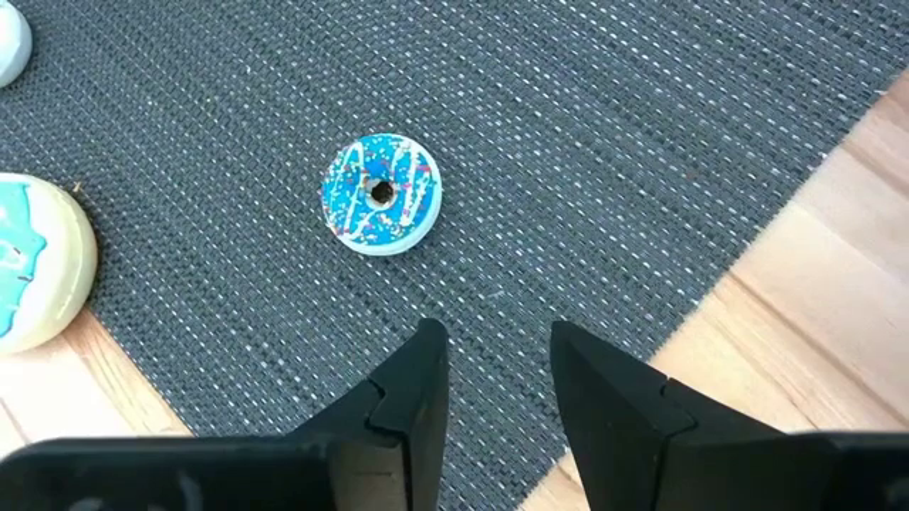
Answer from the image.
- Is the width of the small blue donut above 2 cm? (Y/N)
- Y
